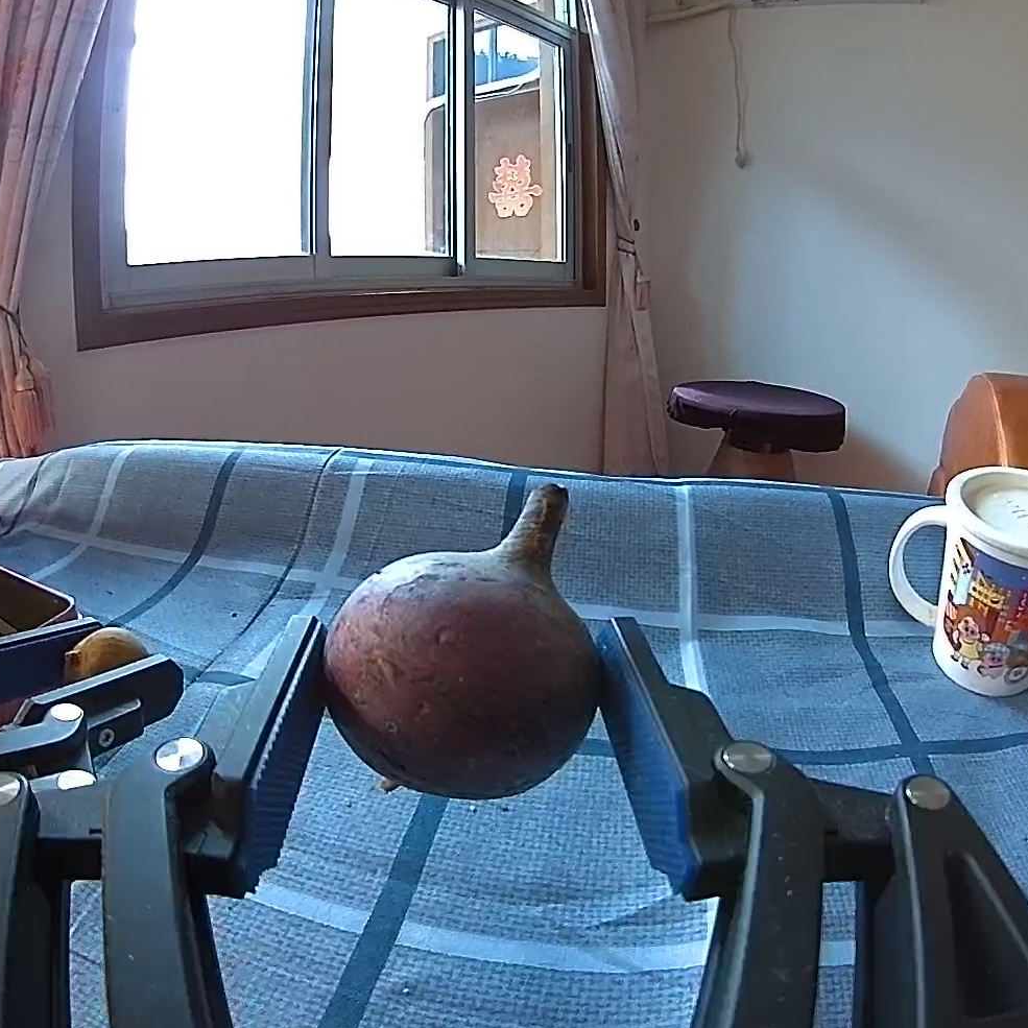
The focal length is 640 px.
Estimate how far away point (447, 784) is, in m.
0.094
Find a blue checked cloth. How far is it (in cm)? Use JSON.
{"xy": [425, 950], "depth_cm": 15.1}
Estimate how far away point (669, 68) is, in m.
2.149
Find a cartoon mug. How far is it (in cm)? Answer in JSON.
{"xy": [1004, 545], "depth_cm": 21.0}
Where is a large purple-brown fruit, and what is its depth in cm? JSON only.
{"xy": [464, 676], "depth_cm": 9.3}
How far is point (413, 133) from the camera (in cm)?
167.5
